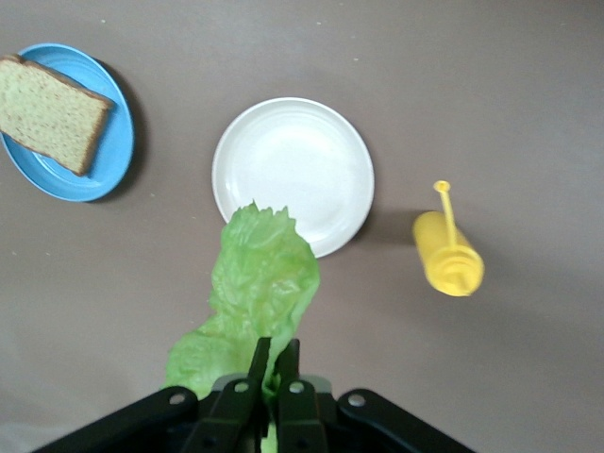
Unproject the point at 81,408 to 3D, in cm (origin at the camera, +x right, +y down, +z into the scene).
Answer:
(-39.6, 32.0, 64.3)

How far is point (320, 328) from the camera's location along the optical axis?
20.47 inches

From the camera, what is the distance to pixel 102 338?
593 mm

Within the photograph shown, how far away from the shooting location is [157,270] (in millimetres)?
540

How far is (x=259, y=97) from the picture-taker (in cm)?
44.7

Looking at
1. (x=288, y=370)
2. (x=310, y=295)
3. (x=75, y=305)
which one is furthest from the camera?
(x=75, y=305)

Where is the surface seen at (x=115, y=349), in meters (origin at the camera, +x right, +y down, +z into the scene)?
(-0.310, 0.200, 0.595)

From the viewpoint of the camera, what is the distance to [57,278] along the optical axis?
1.891ft

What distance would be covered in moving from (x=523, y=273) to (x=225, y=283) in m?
0.415

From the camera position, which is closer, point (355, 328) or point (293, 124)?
point (293, 124)

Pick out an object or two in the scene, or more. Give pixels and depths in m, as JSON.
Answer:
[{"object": "lettuce leaf", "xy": [257, 287], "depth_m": 0.168}]

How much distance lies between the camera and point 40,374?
638 mm

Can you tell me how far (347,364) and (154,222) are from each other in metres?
0.345

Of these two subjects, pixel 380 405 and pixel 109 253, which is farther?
pixel 109 253

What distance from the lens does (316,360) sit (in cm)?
53.5

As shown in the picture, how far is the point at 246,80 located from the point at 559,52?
1.131 feet

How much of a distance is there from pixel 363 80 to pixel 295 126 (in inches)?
3.74

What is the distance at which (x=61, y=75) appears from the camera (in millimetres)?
467
